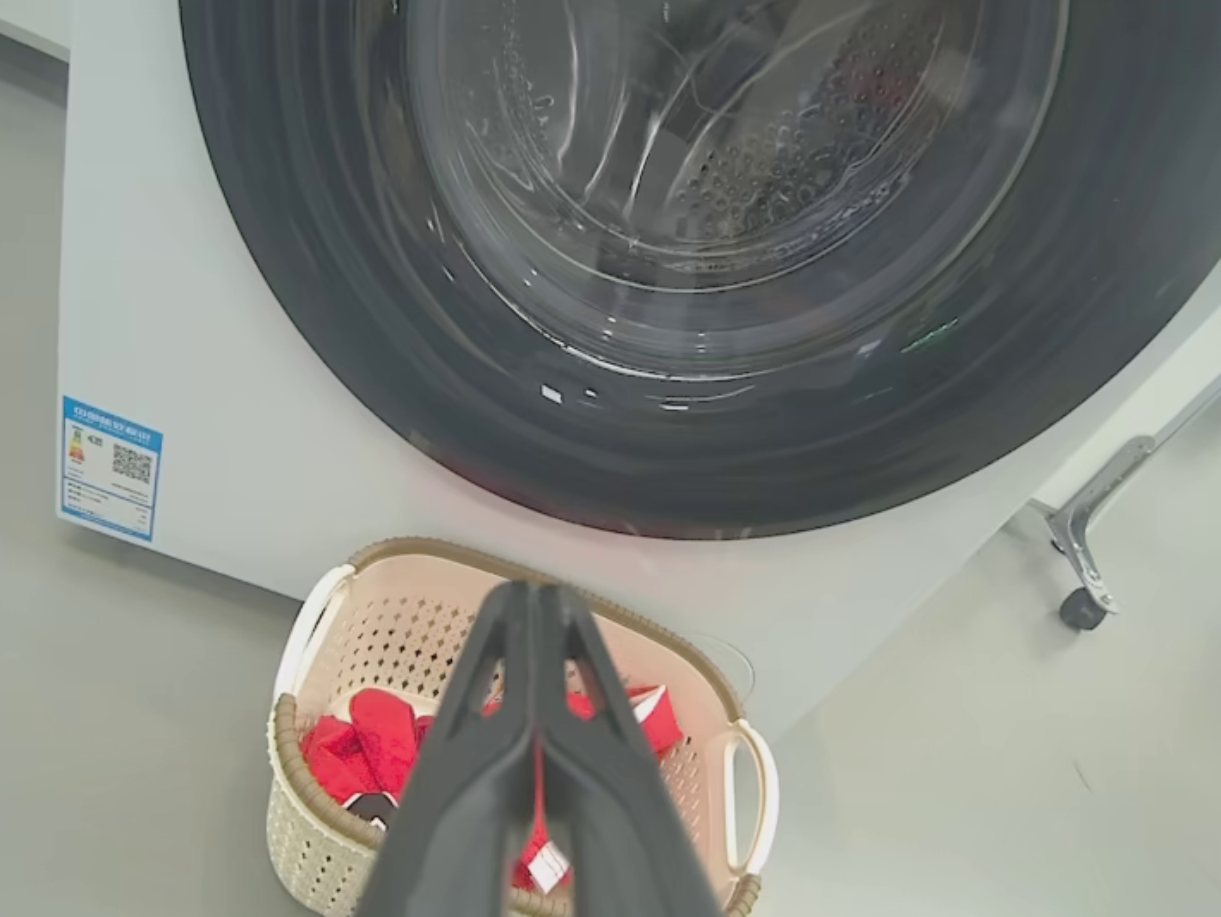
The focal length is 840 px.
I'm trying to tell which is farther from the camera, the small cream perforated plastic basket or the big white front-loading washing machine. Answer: The big white front-loading washing machine
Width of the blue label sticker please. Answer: ~7 cm
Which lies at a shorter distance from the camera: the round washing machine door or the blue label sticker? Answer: The round washing machine door
